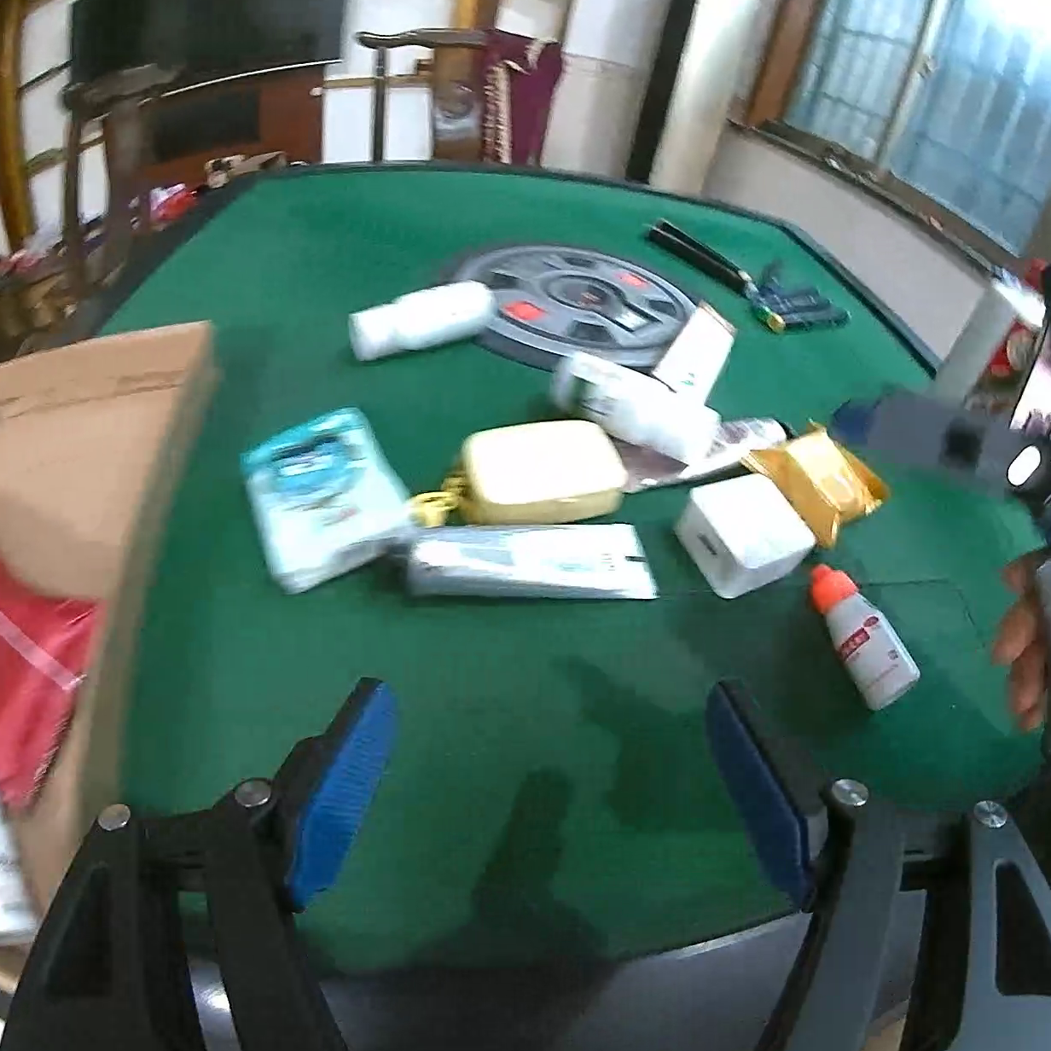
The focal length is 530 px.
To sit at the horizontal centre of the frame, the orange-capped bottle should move left.
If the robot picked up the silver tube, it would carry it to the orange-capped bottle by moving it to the right in the frame.
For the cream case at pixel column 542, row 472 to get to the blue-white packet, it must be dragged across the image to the left.
